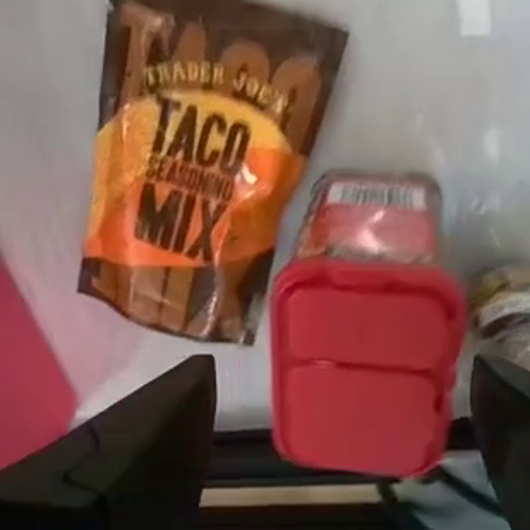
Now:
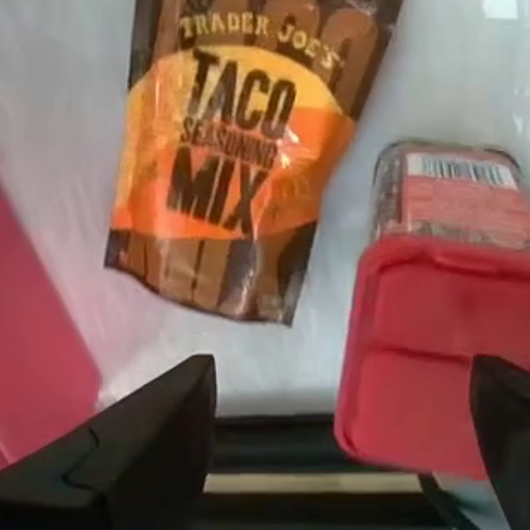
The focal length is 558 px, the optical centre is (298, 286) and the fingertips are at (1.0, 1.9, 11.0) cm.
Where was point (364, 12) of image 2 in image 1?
[309, 61]
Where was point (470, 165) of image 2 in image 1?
[386, 191]
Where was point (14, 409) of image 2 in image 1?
out of view
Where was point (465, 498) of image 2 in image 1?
[421, 503]
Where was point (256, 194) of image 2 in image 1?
[216, 225]
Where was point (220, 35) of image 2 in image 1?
[181, 82]
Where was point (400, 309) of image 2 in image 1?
[308, 326]
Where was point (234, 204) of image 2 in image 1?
[196, 235]
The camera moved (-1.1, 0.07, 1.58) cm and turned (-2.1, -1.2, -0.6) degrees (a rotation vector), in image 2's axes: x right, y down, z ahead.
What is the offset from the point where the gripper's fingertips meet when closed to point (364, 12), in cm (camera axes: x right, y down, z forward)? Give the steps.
In image 1: (309, 61)
Lens distortion: small
Without the rotation = (309, 61) rotated by (2.1, 1.2, 0.6) degrees = (323, 37)
Shift in x = 323 - 364 = -41 px
Pixels from centre = 323 - 298 = 25 px
Depth = (focal length * move right - pixels from centre * move ahead) / shift = (558 * (-1.1) - 25 * 1.58) / (-41) = (-613.8 - 39.5) / (-41) = -653.3 / (-41) = 15.9 cm
Right of the camera = (x - centre x) * depth / focal length = (364 - 298) * 15.9 / 558 = 1.9 cm
Down from the camera = (y - centre y) * depth / focal length = (12 - 286) * 15.9 / 558 = -7.8 cm
From the fingertips = (right, down, depth) - fingertips = (1.9, -7.8, 15.9) - (1.0, 1.9, 11.0) = (0.9, -9.7, 4.9) cm
Between the fingers? no
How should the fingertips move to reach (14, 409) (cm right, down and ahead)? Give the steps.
In image 1: out of view, so can't triangulate
Depth by eye: about 20.9 cm
Right of the camera: about -10.8 cm
Down from the camera: about 4.7 cm
From the fingertips = (right, down, depth) - fingertips = (-10.8, 4.7, 20.9) - (1.0, 1.9, 11.0) = (-11.8, 2.8, 9.9) cm
Between the fingers? no
